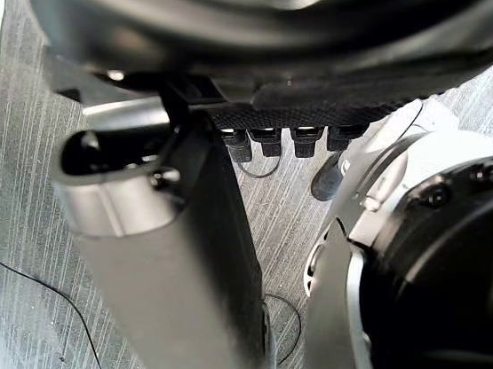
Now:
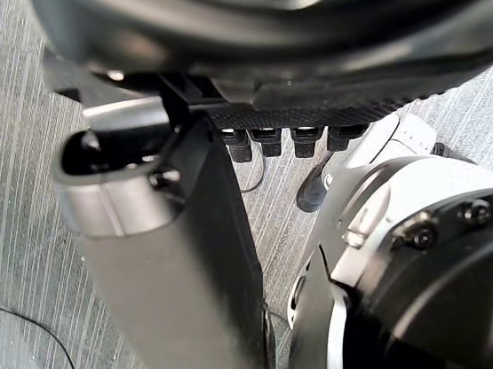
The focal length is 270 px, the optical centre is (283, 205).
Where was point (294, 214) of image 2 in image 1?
[307, 202]
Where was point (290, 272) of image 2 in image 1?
[299, 259]
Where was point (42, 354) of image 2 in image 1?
[60, 320]
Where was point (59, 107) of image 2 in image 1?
hidden
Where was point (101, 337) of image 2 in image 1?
hidden
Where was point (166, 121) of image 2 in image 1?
on the gripper
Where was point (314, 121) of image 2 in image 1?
on the gripper
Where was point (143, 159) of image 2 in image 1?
on the gripper
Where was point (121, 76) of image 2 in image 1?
on the gripper
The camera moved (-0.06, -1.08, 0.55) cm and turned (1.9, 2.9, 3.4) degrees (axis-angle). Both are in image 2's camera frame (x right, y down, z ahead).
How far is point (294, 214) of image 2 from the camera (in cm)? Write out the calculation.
In image 1: (307, 202)
Lens distortion: small
Corrected for the turn = (307, 202) rotated by (-1.9, -2.9, -3.4) degrees = (293, 210)
Disparity in y = 210 - 214 = -4 px, too small to triangulate
Estimated depth ≈ 65.6 cm
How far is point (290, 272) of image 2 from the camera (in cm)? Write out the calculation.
In image 1: (299, 259)
Lens distortion: small
Corrected for the turn = (299, 259) rotated by (-1.9, -2.9, -3.4) degrees = (289, 268)
Disparity in y = 268 - 272 = -4 px, too small to triangulate
Estimated depth ≈ 69.2 cm
